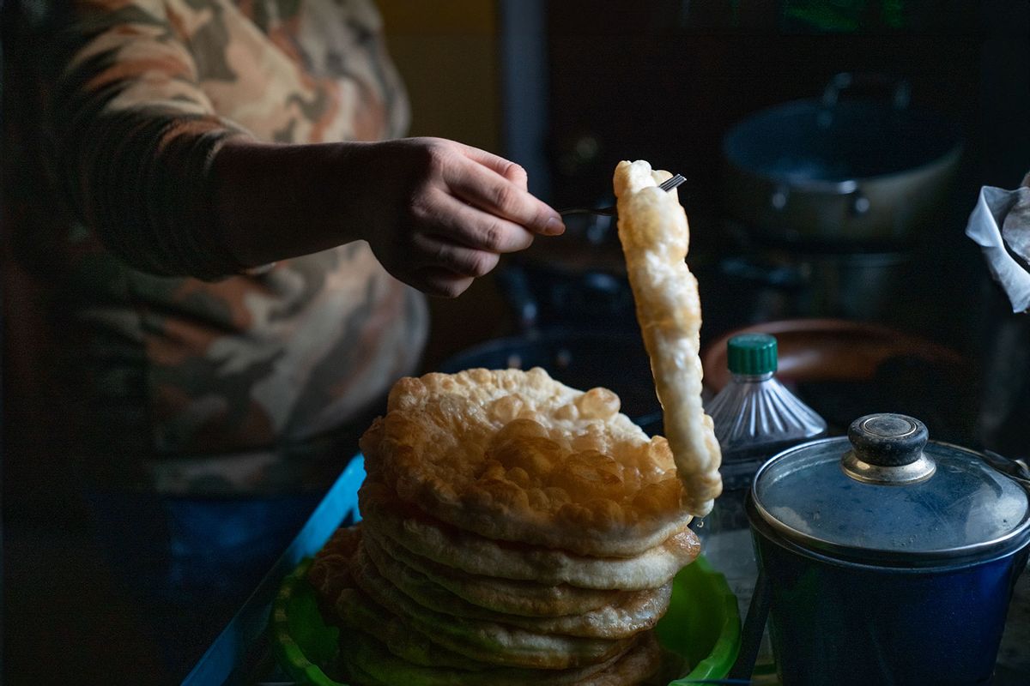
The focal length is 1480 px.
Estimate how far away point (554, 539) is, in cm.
88.6
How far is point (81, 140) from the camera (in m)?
1.29
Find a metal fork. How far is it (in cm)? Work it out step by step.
Pixel: (612, 209)
Edge pixels: (562, 216), (686, 179)
Span in pixels = √((686 - 562)² + (216 - 179)²) = 129 px
Physical span ≈ 8.2 cm
Distance = focal length × physical span / span in pixels = 1480 × 8.2 / 129 = 94.1 cm
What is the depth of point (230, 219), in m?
1.17
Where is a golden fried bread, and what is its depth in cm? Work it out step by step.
Pixel: (669, 324)
Edge pixels: (639, 160), (706, 512)
Span in pixels = √((706 - 639)² + (512 - 160)²) = 358 px
Physical span ≈ 20.9 cm
Distance = focal length × physical span / span in pixels = 1480 × 20.9 / 358 = 86.4 cm
